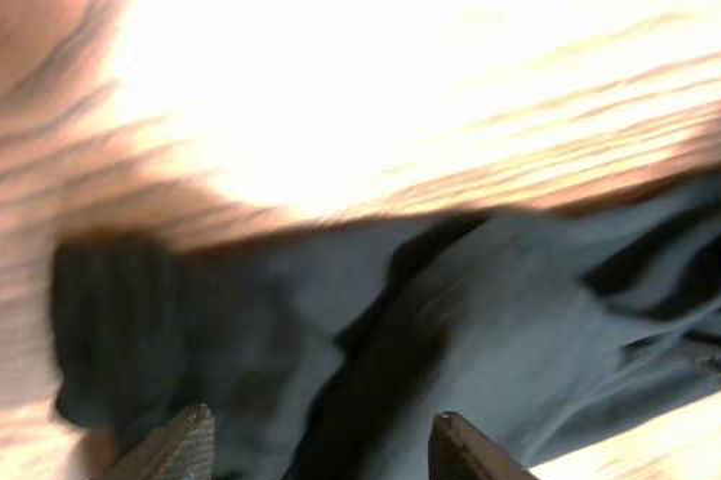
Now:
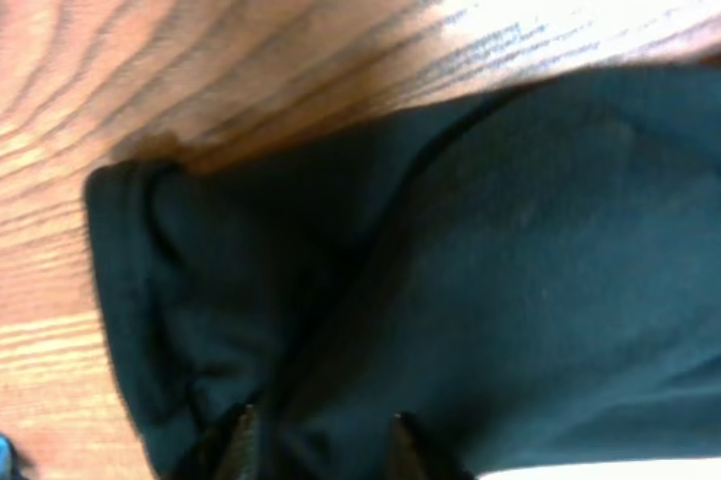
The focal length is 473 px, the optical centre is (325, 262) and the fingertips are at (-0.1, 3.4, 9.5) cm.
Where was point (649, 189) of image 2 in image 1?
[560, 298]
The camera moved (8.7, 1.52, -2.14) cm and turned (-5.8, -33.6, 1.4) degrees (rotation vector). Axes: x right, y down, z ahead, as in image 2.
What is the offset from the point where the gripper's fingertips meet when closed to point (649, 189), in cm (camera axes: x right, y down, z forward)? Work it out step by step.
Same point in image 1: (560, 298)
Lens distortion: small
Without the rotation = (560, 298) rotated by (5.8, 33.6, -1.4) degrees = (1144, 242)
Disparity in x = 1144 - 649 = 495 px
Pixels from centre = 1144 - 325 = 819 px
Depth = (focal length * move right - pixels from centre * move ahead) / disparity = (473 * 8.7 - 819 * (-2.14)) / 495 = (4115.1 - (-1752.66)) / 495 = 5867.76 / 495 = 11.9 cm
Right of the camera ≈ 8.3 cm
Down from the camera ≈ -1.9 cm
From the fingertips = (right, down, depth) - fingertips = (8.3, -1.9, 11.9) - (-0.1, 3.4, 9.5) = (8.4, -5.3, 2.4) cm
Would closing now pinch that exact spot? no
